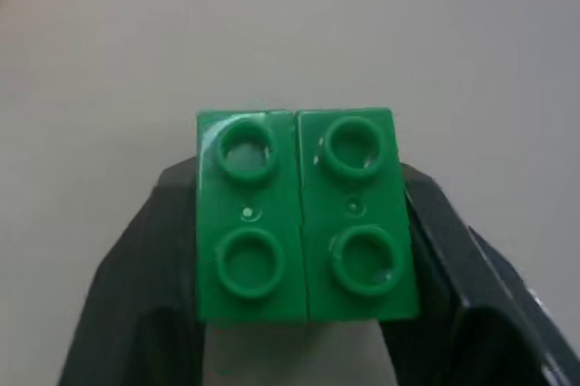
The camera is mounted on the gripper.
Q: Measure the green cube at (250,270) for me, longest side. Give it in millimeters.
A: 33 millimeters
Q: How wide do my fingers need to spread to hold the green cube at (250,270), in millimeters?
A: 17 millimeters
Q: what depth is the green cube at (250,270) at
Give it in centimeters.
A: 6.9 centimeters
